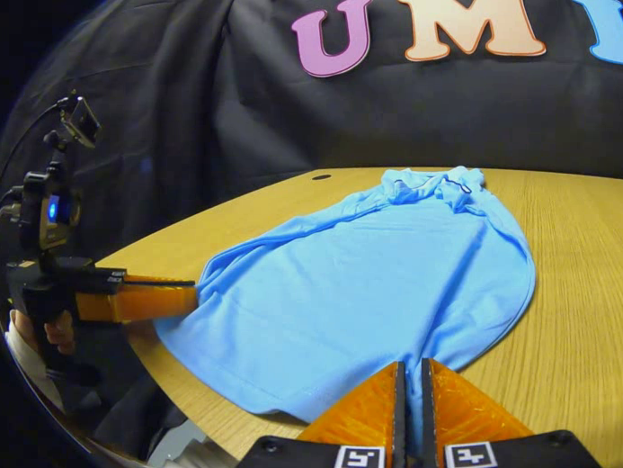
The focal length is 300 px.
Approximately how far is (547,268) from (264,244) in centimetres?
31.5

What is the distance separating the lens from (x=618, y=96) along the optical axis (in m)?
0.28

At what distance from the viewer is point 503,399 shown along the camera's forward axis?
0.10m

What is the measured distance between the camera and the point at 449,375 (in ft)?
0.35

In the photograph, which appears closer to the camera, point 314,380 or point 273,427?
point 273,427

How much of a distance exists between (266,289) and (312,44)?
2.748 ft

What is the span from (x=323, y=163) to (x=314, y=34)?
48.8 cm

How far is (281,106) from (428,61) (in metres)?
0.49

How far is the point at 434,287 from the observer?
21.2 cm

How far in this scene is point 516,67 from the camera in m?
0.43

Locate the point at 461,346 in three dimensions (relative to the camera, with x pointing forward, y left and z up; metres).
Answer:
(0.144, -0.086, -0.079)

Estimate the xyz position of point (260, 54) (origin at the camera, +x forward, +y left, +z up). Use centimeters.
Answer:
(83.5, 25.3, 70.2)

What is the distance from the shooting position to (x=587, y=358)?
0.307 feet

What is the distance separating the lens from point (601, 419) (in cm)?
5.5

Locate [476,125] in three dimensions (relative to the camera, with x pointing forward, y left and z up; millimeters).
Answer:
(566, -372, 308)

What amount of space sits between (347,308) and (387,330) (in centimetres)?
4.5

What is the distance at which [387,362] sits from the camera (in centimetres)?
14.8

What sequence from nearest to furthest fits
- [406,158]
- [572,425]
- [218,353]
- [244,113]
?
[572,425] → [218,353] → [406,158] → [244,113]

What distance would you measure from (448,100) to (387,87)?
0.17 meters

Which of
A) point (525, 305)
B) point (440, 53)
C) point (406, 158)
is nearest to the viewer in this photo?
point (525, 305)

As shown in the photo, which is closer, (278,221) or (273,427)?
(273,427)

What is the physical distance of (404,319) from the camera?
7.41 inches
